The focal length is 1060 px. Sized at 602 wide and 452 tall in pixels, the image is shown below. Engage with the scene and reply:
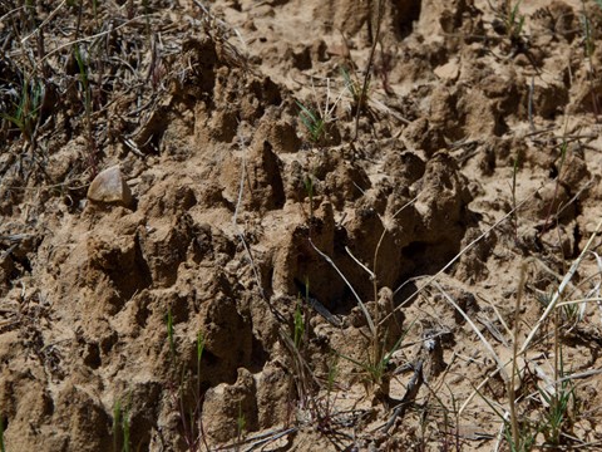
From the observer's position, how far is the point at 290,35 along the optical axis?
3.85m

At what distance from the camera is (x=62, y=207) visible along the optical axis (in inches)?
130

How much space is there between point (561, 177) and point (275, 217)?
40.4 inches

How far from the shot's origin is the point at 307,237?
3.15m

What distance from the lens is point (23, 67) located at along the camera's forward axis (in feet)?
11.6

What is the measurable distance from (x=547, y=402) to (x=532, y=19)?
171cm

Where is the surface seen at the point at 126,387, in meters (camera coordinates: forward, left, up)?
(2.89, 0.48, -0.44)

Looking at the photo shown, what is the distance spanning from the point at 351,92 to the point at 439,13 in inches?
22.5

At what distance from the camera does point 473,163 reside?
366 centimetres

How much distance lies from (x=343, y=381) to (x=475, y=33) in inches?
60.7

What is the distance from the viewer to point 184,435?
2885mm

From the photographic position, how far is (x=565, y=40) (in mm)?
3986

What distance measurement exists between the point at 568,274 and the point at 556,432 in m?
0.43

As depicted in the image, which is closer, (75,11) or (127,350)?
(127,350)

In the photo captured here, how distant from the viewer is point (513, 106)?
3824mm

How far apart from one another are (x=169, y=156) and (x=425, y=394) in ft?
3.67

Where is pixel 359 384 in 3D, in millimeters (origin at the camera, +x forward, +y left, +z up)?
(3093, -170, -464)

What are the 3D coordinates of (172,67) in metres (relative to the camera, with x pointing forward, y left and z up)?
(3.53, 0.43, 0.53)

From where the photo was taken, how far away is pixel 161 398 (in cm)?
291
